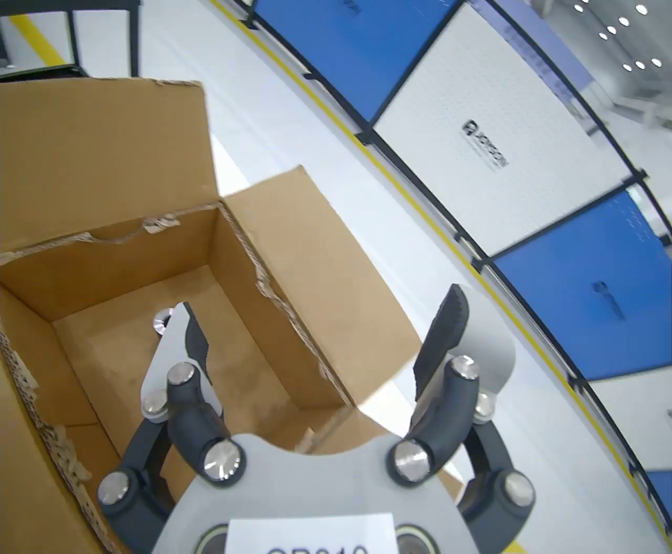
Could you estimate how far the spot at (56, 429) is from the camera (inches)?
7.9 in
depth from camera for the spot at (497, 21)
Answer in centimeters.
133.6 cm
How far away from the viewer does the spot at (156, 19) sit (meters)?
1.592 m
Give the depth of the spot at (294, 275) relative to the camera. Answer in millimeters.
310 mm
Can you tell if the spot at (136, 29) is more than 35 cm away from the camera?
yes
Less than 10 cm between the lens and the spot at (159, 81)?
no
